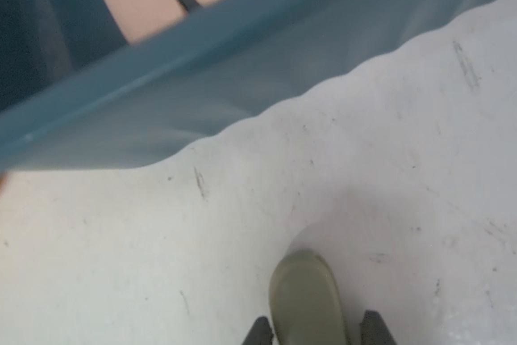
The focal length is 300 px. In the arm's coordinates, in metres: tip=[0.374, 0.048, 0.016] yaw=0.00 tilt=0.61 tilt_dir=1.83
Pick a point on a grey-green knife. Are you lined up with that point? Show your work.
Grey-green knife: pixel (304, 282)
Spot straight below the gripper: (300, 331)
Error right in the image ≈ 0.002 m
Error up in the image ≈ 0.015 m
Image right, in the arm's axes = (cos(yaw), sin(yaw)) = (cos(0.00), sin(0.00)) = (1.000, 0.000)
Image up, in the arm's axes = (-sin(yaw), cos(yaw)) = (0.000, 1.000)
Move = error right · image right + error up · image up = 0.002 · (1.000, 0.000) + 0.015 · (0.000, 1.000) = (0.002, 0.015) m
New position = tip + move = (0.374, 0.048) + (0.002, 0.015) = (0.376, 0.063) m
Distance to move = √(0.002² + 0.015²) = 0.015 m
Lined up (within 0.02 m)? 0.015 < 0.02, so yes
